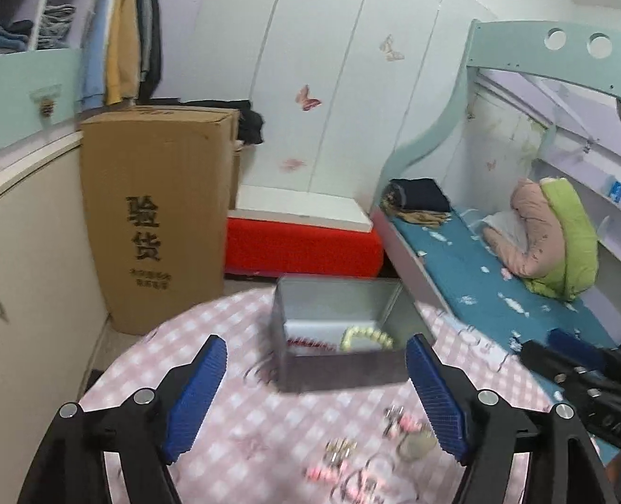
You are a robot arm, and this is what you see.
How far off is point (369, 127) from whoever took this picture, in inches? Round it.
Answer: It's 56in away.
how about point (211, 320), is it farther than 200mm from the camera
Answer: Yes.
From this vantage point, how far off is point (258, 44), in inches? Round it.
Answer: It's about 43in away.
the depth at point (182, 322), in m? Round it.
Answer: Approximately 0.29m.
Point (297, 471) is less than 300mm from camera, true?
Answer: Yes.
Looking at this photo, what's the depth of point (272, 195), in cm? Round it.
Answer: Roughly 144cm from the viewpoint.
